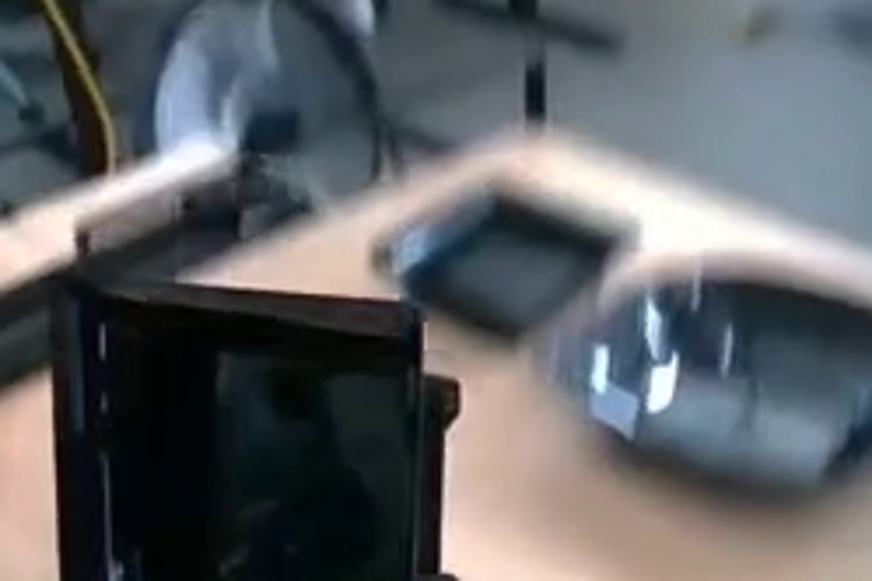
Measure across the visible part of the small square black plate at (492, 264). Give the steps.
Physical size ≈ 6.4 cm
Edges: (401, 237), (586, 290)
Apparent size = √((586 - 401)² + (290 - 237)²) = 192 px
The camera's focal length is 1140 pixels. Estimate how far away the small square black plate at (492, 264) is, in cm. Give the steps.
Distance = focal length × physical size / apparent size = 1140 × 6.4 / 192 = 38.0 cm
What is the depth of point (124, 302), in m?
0.13
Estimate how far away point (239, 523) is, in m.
0.13
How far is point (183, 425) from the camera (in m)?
0.14
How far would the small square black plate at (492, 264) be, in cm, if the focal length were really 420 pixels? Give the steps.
Distance = focal length × physical size / apparent size = 420 × 6.4 / 192 = 14.0 cm
